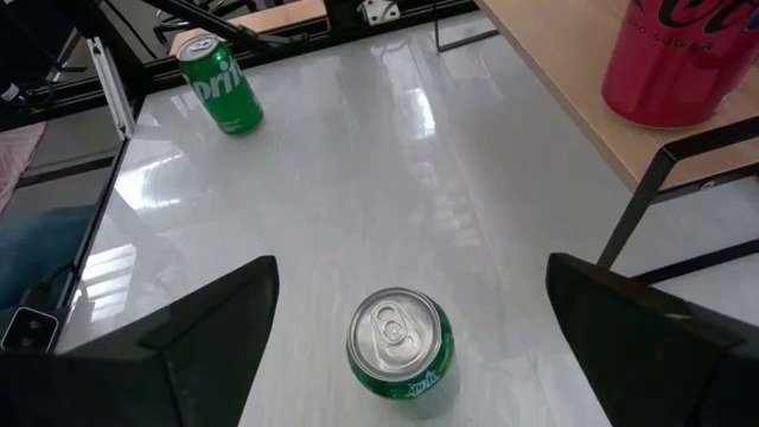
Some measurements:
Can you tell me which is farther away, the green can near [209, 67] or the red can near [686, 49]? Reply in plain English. The green can sits farther back.
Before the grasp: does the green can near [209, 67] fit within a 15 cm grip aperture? Yep.
